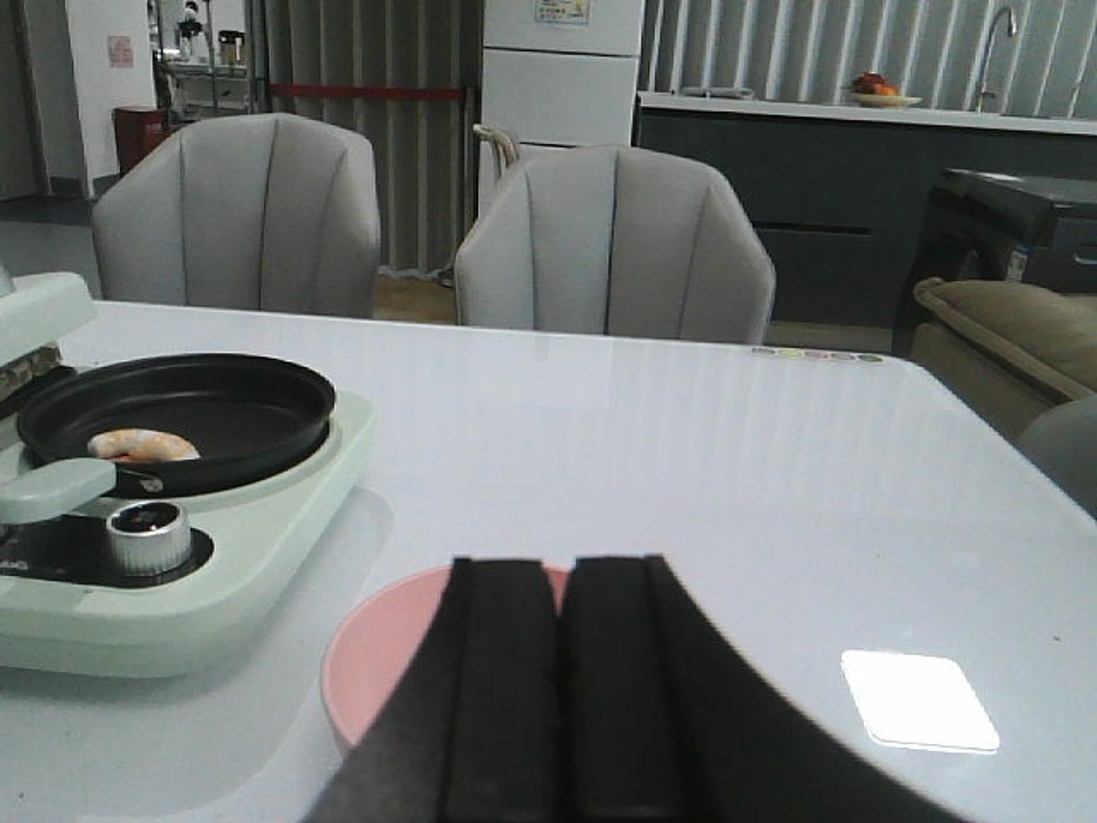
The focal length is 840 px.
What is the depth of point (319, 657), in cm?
39.8
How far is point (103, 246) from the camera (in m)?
1.222
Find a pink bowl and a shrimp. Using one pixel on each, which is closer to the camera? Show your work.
Pink bowl: at (386, 659), depth ≈ 34.3 cm
Shrimp: at (143, 446), depth ≈ 45.6 cm
Compare the depths: 34.3 < 45.6
Answer: pink bowl
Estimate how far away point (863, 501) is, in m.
0.592
